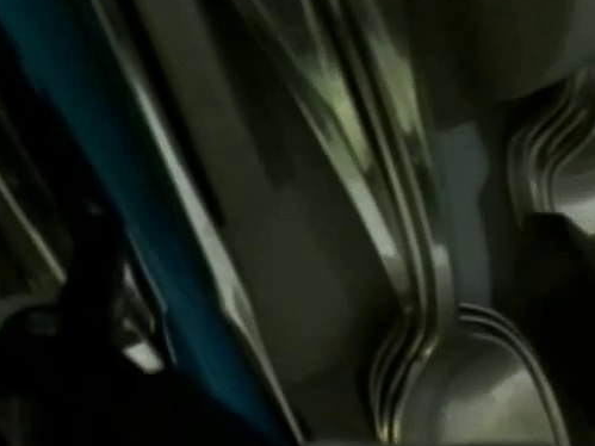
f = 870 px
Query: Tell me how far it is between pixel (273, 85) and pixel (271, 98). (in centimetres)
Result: About 0.3 cm apart.
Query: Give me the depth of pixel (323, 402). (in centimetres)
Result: 21.1 cm.
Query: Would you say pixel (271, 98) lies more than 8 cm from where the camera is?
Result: Yes
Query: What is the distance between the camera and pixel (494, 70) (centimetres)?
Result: Roughly 17.4 cm.
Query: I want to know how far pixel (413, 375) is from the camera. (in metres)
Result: Estimated at 0.196 m.
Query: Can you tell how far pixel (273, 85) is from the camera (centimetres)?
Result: Estimated at 16.8 cm.
